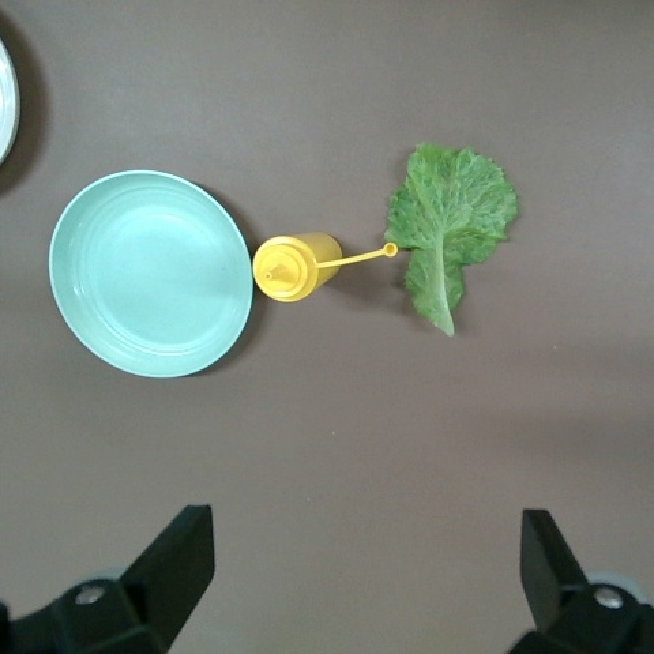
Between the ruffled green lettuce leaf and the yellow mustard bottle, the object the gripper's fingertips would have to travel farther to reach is the ruffled green lettuce leaf.
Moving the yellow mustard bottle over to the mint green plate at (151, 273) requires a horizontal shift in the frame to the left.
